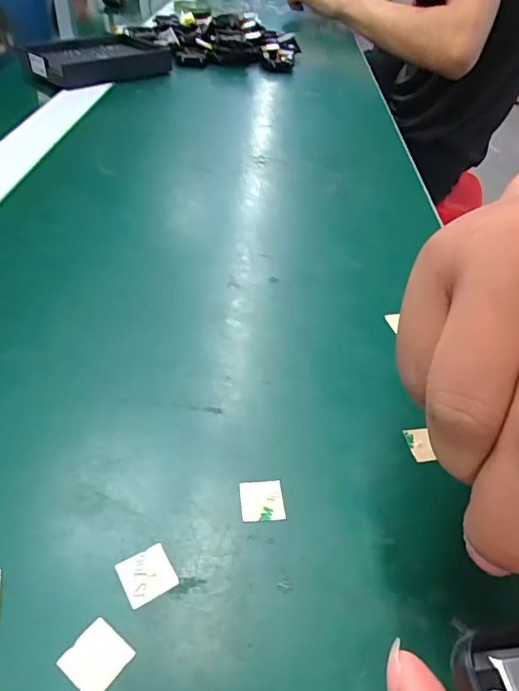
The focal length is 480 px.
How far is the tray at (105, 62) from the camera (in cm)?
53.3
